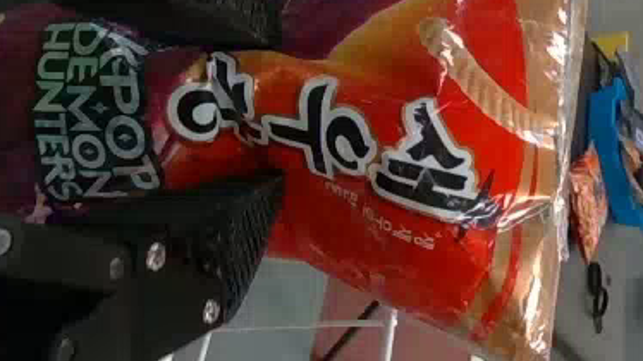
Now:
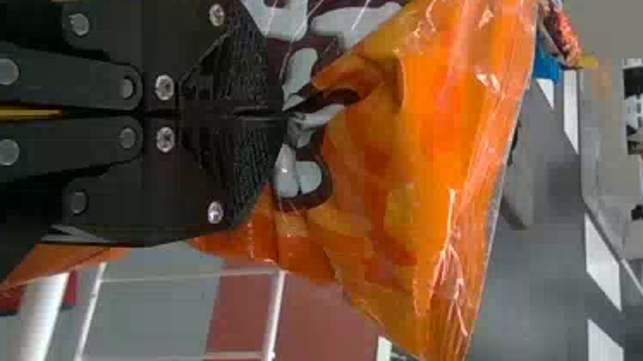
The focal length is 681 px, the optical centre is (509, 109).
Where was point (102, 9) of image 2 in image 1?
on the gripper
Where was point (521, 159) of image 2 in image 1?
[613, 320]
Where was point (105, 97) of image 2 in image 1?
on the gripper
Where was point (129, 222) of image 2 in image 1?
on the gripper
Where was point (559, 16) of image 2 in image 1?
out of view
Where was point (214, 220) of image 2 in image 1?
on the gripper
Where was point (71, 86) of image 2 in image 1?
on the gripper
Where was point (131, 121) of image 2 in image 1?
on the gripper
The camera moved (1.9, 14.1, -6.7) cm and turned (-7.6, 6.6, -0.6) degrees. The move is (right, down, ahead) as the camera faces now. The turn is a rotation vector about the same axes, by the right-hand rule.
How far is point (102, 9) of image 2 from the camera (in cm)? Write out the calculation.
Match in image 1: it moves with the camera, so can't triangulate
Depth by eye ≈ 11.1 cm
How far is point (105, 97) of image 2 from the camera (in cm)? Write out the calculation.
Match in image 1: it moves with the camera, so can't triangulate
Depth by eye ≈ 11.1 cm
